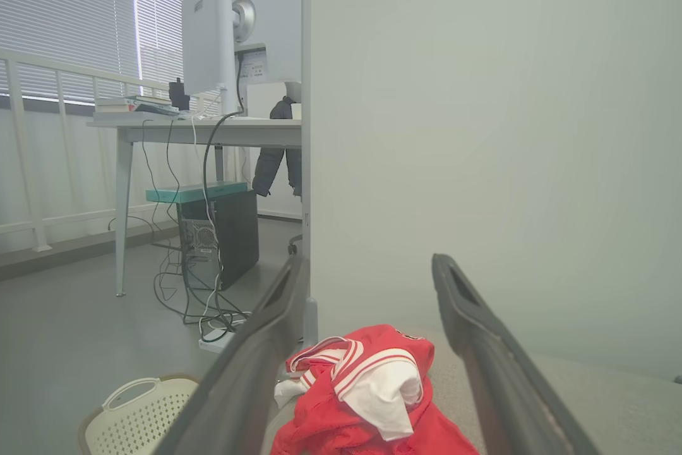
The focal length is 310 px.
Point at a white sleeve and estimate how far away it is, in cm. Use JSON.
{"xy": [385, 390], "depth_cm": 30.9}
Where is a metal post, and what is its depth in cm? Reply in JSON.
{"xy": [31, 182], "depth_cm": 173.4}
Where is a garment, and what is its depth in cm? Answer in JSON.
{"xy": [368, 412], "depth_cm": 30.6}
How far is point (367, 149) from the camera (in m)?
0.79
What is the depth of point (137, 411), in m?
0.69
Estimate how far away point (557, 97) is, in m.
0.63
